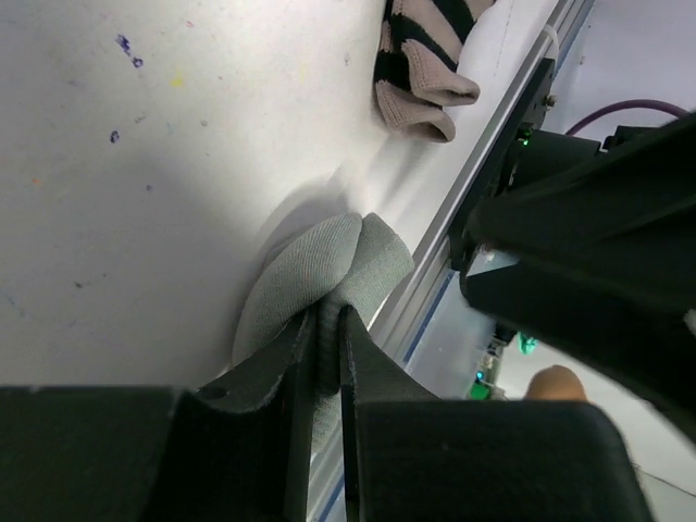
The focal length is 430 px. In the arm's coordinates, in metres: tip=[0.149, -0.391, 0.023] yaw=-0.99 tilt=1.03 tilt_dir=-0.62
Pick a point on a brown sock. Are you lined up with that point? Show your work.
Brown sock: at (431, 29)
Spot straight below the gripper: (292, 298)
Offset right in the image ≈ 0.078 m
Offset up in the image ≈ 0.084 m
Image right, in the arm's axes = (cos(yaw), sin(yaw)) = (cos(-0.99), sin(-0.99)) = (0.549, -0.836)
Image up, in the arm's axes = (-sin(yaw), cos(yaw)) = (0.836, 0.549)
Move = offset right × image right + offset up × image up = 0.078 × (0.549, -0.836) + 0.084 × (0.836, 0.549) = (0.113, -0.019) m
Target = tip + move = (0.149, -0.391) + (0.113, -0.019) = (0.262, -0.410) m
Distance to move = √(0.113² + (-0.019)²) = 0.115 m
Lined up (within 0.02 m)? 0.115 ≥ 0.02, so no
